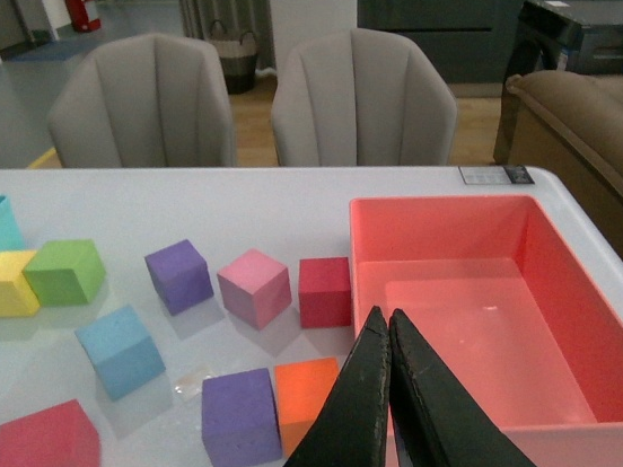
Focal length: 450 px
Measured along its longest side, the teal-blue block is about 0.08 m.
